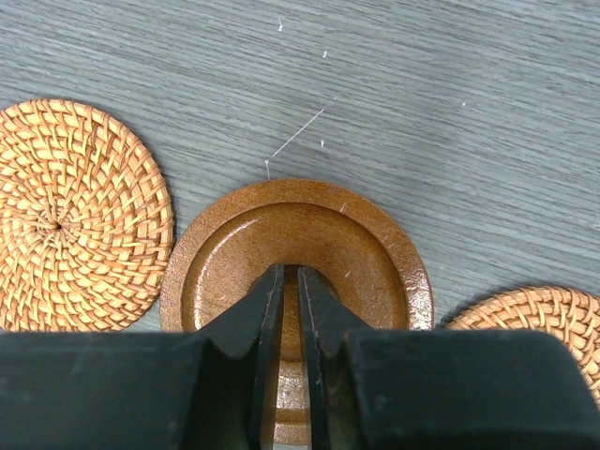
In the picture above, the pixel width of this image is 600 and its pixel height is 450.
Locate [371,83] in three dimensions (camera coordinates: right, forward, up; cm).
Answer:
(3.0, 14.5, 5.8)

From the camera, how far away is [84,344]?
1.33 inches

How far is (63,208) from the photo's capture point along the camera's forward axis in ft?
0.518

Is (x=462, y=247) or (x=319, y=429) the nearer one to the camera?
(x=319, y=429)

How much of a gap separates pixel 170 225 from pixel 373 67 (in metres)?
0.105

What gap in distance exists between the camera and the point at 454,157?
0.477 feet

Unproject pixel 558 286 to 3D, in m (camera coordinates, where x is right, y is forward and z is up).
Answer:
(0.106, 0.146, -0.023)

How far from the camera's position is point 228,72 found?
150 millimetres

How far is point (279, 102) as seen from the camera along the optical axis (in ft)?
0.489

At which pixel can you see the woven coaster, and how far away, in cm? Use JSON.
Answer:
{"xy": [75, 215], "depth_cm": 15.8}

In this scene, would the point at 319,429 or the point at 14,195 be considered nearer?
the point at 319,429

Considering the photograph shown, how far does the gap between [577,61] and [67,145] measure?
0.205 metres

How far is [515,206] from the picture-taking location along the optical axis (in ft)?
0.476

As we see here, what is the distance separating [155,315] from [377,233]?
0.103 meters

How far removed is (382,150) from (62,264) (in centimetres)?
14.5

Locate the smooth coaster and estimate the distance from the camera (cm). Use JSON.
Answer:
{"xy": [309, 225], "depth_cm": 14.5}

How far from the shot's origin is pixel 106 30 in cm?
15.2

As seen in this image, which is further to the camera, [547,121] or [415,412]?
[547,121]

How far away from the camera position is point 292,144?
0.150 metres
